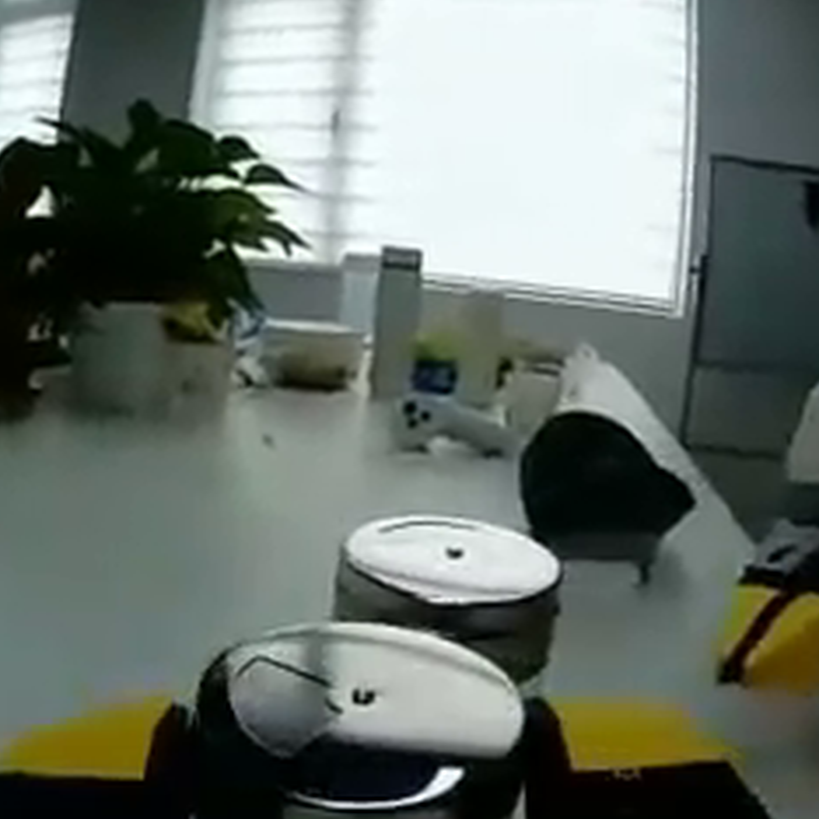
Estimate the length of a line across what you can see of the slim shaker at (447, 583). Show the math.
True size ≈ 5.4 cm
Opposite edges: (347, 543), (556, 626)
Apparent size = √((556 − 347)² + (626 − 543)²) = 225 px
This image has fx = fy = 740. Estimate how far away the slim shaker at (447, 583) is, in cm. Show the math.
Distance from the camera = focal length × true size / apparent size = 740 × 5.4 / 225 = 17.8 cm
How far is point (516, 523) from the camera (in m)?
0.58
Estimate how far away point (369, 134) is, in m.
2.45
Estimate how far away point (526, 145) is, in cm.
228.8
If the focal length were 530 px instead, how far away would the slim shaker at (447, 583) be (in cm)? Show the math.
Distance from the camera = focal length × true size / apparent size = 530 × 5.4 / 225 = 12.7 cm
